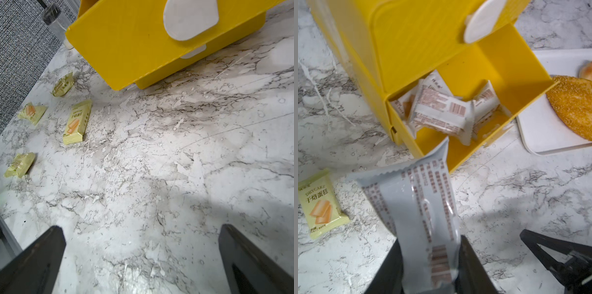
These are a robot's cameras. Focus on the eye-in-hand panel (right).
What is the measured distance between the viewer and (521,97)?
0.833 feet

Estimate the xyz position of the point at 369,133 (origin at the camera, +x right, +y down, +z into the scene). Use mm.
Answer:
(-131, -22, 271)

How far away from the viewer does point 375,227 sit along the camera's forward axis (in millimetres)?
246

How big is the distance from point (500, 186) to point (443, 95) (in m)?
0.20

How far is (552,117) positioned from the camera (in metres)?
0.38

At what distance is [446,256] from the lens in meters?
0.07

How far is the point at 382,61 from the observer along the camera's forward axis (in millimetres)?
101

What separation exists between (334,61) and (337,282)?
1.103 feet

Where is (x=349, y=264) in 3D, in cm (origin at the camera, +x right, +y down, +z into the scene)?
(-14.2, 16.3, 22.6)

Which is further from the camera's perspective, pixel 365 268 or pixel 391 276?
pixel 365 268

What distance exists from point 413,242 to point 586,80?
0.43 meters

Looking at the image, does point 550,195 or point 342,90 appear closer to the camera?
point 342,90

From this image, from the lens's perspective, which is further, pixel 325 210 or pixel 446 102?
pixel 325 210

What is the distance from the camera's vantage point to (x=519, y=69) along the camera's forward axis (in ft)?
0.78

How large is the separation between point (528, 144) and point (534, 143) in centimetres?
1.5

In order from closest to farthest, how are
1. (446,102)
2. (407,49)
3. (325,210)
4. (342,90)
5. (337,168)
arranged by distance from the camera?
1. (407,49)
2. (446,102)
3. (325,210)
4. (337,168)
5. (342,90)

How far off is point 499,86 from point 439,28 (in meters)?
0.17

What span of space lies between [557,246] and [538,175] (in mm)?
136

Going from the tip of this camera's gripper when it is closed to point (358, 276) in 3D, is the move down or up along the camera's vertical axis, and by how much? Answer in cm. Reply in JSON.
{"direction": "down", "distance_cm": 12.6}

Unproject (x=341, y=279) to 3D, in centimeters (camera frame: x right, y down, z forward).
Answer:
(-15.0, 17.9, 22.0)

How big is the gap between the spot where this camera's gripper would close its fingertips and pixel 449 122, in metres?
0.13

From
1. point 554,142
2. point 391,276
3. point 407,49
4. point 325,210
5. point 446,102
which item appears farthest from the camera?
point 554,142

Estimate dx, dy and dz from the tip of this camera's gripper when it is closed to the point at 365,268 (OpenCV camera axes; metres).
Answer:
(-0.109, 0.118, 0.137)

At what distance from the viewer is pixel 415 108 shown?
0.19 metres

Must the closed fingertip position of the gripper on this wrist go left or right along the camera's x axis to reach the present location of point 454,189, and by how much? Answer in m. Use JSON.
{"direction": "right", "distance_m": 0.025}

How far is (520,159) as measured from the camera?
338 mm

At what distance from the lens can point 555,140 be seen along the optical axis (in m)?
0.37
